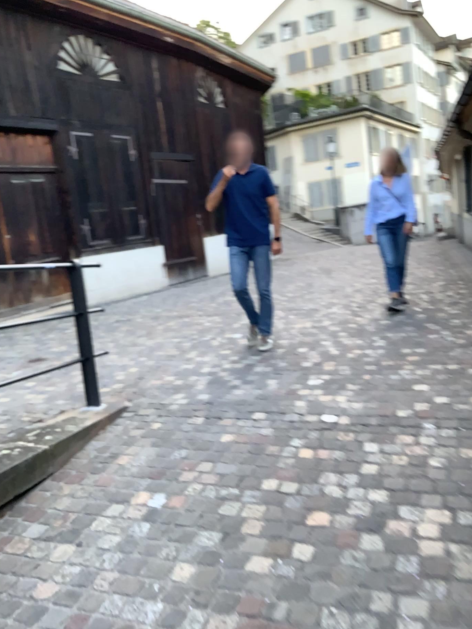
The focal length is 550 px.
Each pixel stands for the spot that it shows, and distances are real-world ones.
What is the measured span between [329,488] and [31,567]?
4.19 feet

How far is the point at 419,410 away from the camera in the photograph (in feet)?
10.3

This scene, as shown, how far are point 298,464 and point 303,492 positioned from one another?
0.83 feet

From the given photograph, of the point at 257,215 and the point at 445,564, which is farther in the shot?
the point at 257,215

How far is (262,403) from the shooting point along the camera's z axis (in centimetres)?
357

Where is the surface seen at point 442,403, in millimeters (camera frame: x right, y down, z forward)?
(1192, 512, 3209)

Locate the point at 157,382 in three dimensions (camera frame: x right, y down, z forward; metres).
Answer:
(-0.59, 0.51, 4.16)

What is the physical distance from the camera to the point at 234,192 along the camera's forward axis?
4.64m

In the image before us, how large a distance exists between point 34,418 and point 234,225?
2222mm

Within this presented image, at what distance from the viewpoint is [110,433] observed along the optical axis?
336 cm

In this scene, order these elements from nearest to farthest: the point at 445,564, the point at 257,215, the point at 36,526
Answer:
1. the point at 445,564
2. the point at 36,526
3. the point at 257,215

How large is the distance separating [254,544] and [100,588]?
591 millimetres

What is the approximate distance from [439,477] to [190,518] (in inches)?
43.4

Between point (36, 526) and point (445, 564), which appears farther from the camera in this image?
point (36, 526)

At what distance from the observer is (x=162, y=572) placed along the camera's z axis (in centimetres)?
208

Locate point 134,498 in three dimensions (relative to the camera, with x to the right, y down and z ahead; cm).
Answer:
(-48, 86, 262)

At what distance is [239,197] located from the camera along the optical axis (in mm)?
4633

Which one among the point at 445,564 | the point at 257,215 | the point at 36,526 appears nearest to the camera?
the point at 445,564

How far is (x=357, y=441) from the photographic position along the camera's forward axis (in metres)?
2.87

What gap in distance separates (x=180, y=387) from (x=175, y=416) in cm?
51

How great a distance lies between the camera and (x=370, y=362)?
4.15m

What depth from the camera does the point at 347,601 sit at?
181cm
